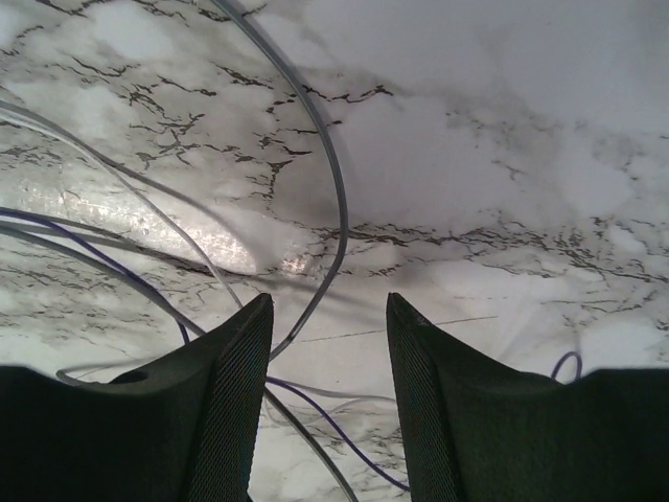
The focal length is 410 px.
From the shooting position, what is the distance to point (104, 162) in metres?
0.130

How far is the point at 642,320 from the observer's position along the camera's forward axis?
0.172 meters

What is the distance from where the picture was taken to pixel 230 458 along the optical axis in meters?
0.089

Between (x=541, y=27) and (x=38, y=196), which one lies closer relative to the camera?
(x=541, y=27)

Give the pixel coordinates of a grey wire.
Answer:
[342,200]

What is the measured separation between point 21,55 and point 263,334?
10.4cm

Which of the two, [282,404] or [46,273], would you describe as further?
[282,404]

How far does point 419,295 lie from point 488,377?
0.087 m

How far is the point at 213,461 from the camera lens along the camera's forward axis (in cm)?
7.7

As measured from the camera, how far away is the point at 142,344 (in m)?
0.172

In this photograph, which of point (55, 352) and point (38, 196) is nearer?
point (38, 196)

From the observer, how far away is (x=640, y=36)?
0.376ft

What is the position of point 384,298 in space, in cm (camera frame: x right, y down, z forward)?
(1.9, 1.8, 16.2)

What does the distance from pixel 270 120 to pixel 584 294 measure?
138 mm

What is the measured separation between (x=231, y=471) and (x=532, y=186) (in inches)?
4.88

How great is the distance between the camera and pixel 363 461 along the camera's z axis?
22.2 centimetres

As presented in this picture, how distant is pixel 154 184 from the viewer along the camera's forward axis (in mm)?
135

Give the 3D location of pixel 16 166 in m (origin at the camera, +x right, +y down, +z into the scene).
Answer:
(-0.103, -0.028, 0.130)
